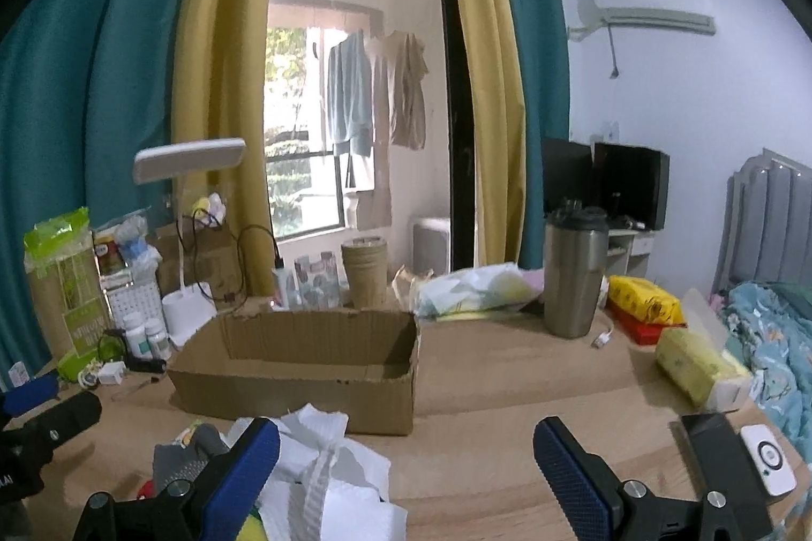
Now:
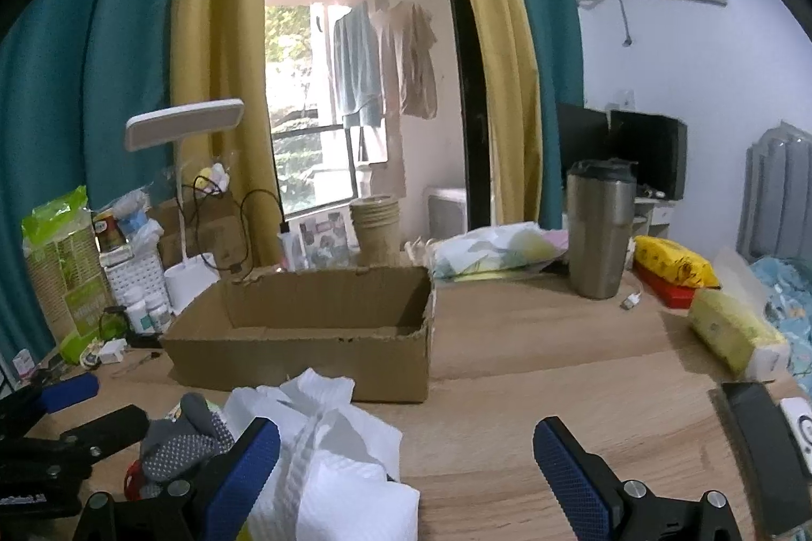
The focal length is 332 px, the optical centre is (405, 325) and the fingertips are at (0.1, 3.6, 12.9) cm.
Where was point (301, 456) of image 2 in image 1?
[317, 482]
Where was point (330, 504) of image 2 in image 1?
[336, 521]
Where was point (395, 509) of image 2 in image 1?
[388, 524]
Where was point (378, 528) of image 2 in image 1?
[376, 539]
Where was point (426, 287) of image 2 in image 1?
[412, 332]
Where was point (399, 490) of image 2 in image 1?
[391, 509]
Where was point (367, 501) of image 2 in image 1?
[365, 517]
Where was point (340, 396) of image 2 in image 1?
[337, 429]
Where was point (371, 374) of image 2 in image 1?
[363, 411]
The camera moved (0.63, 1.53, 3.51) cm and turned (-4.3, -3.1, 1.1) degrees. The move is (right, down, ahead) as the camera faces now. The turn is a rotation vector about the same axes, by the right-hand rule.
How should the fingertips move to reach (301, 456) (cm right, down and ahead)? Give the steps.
Same point in image 1: (317, 482)
Lens distortion: large, but it has little effect on this depth
Without the rotation = (317, 482) rotated by (4.3, 3.1, -1.1) degrees = (341, 452)
Parallax in x = 341 - 301 = 40 px
Pixels from centre = 341 - 405 = -64 px
Depth = (focal length · move right - pixels from centre · move ahead) / parallax = (332 · 0.63 - (-64) · 3.51) / 40 = (209.16 - (-224.64)) / 40 = 433.8 / 40 = 10.8 cm
Right of the camera ≈ -3.7 cm
Down from the camera ≈ 4.7 cm
From the fingertips = (right, down, depth) - fingertips = (-3.7, 4.7, 10.8) - (0.1, 3.6, 12.9) = (-3.8, 1.1, -2.1) cm
Between the fingers? maybe
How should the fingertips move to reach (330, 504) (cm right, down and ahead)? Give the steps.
Same point in image 1: (336, 521)
Lens distortion: large, but it has little effect on this depth
Without the rotation = (336, 521) rotated by (4.3, 3.1, -1.1) degrees = (360, 488)
Parallax in x = 360 - 330 = 30 px
Pixels from centre = 360 - 405 = -45 px
Depth = (focal length · move right - pixels from centre · move ahead) / parallax = (332 · 0.63 - (-45) · 3.51) / 30 = (209.16 - (-157.95)) / 30 = 367.11 / 30 = 12.2 cm
Right of the camera ≈ -3.1 cm
Down from the camera ≈ 7.5 cm
From the fingertips = (right, down, depth) - fingertips = (-3.1, 7.5, 12.2) - (0.1, 3.6, 12.9) = (-3.2, 3.9, -0.7) cm
Between the fingers? no
